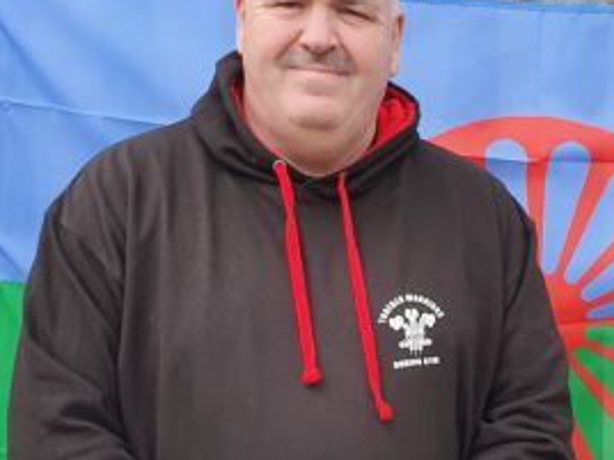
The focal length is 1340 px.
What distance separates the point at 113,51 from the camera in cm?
244

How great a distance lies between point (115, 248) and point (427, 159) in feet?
1.60

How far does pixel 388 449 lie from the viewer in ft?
6.14

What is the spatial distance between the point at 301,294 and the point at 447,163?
354 millimetres

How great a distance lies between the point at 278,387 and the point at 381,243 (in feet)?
0.84

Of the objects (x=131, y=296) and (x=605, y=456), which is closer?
(x=131, y=296)

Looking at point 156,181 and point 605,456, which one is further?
point 605,456

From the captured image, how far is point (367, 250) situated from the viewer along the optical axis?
1.93 meters

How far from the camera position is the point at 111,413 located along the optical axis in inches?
75.2

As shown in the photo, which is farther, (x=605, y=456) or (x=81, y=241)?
(x=605, y=456)

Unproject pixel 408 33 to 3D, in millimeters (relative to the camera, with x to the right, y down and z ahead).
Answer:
(191, -367, 2510)

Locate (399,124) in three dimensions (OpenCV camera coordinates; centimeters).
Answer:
(14, -16, 201)

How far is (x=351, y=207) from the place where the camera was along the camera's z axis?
6.42ft

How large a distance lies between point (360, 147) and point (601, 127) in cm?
73

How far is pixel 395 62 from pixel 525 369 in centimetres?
50

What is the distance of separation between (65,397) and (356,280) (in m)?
0.42

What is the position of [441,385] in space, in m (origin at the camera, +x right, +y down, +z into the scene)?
(0.19, 0.22, 1.91)

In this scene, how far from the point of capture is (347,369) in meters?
1.88

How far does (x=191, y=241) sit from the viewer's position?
1.92m

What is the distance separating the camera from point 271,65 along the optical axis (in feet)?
6.30

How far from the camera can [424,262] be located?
1.94 meters
